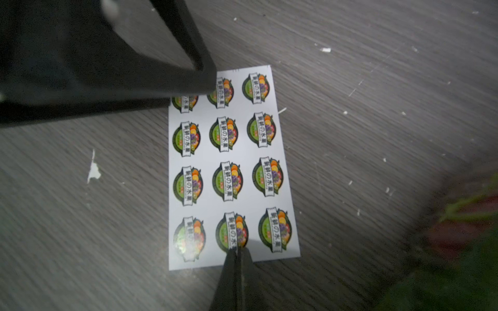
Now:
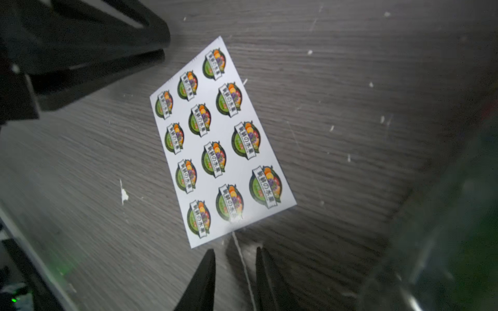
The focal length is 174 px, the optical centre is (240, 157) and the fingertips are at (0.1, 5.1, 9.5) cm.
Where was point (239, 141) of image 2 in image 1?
[261, 174]
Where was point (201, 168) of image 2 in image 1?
[210, 185]
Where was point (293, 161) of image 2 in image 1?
[313, 199]
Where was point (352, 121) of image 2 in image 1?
[366, 182]
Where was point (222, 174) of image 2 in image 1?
[233, 200]
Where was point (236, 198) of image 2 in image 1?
[241, 230]
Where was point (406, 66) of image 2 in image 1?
[409, 157]
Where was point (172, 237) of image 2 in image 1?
[156, 242]
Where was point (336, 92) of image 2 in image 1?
[359, 154]
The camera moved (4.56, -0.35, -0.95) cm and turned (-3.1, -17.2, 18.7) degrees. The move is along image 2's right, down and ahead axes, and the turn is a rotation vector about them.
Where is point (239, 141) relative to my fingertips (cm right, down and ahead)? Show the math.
Same point in image 1: (261, 174)
Lens distortion: small
Without the rotation = (261, 174) rotated by (3.1, 17.2, -18.7) degrees = (320, 148)
Parallax in x = 320 − 239 = 81 px
Pixels from centre = 320 − 240 = 80 px
Depth = (focal length × move right − pixels from centre × move ahead) ÷ parallax = (174 × 4.56 − 80 × (-0.95)) ÷ 81 = (793.44 − (-76)) ÷ 81 = 869.44 ÷ 81 = 10.7 cm
Right of the camera = (x − centre x) × depth ÷ focal length = (239 − 240) × 10.7 ÷ 174 = -0.1 cm
Down from the camera = (y − centre y) × depth ÷ focal length = (141 − 157) × 10.7 ÷ 174 = -1.0 cm
Offset = (right, down, depth) − fingertips = (-0.1, -1.0, 10.7) − (0.1, 5.1, 9.5) = (-0.2, -6.1, 1.2) cm
If I closed now, would that point be between the fingertips? no
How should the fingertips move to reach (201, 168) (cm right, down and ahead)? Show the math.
Same point in image 1: (210, 185)
Lens distortion: small
Without the rotation = (210, 185) rotated by (3.1, 17.2, -18.7) degrees = (271, 175)
Parallax in x = 271 − 201 = 70 px
Pixels from centre = 271 − 240 = 31 px
Depth = (focal length × move right − pixels from centre × move ahead) ÷ parallax = (174 × 4.56 − 31 × (-0.95)) ÷ 70 = (793.44 − (-29.45)) ÷ 70 = 822.89 ÷ 70 = 11.8 cm
Right of the camera = (x − centre x) × depth ÷ focal length = (201 − 240) × 11.8 ÷ 174 = -2.6 cm
Down from the camera = (y − centre y) × depth ÷ focal length = (168 − 157) × 11.8 ÷ 174 = 0.7 cm
Offset = (right, down, depth) − fingertips = (-2.6, 0.7, 11.8) − (0.1, 5.1, 9.5) = (-2.7, -4.4, 2.3) cm
If I closed now, would that point be between the fingertips? no
